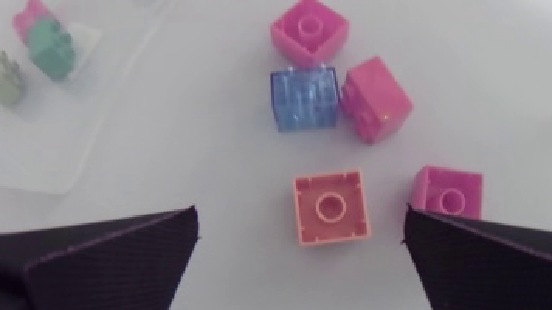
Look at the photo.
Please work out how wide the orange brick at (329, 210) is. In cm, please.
In reality, the orange brick at (329, 210) is 3.1 centimetres wide.
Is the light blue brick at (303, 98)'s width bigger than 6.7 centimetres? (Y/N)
N
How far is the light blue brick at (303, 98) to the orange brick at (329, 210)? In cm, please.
The direct distance between the light blue brick at (303, 98) and the orange brick at (329, 210) works out to 5.3 centimetres.
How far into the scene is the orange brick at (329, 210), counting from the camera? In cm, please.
The camera's distance to the orange brick at (329, 210) comes out to 15.6 centimetres.
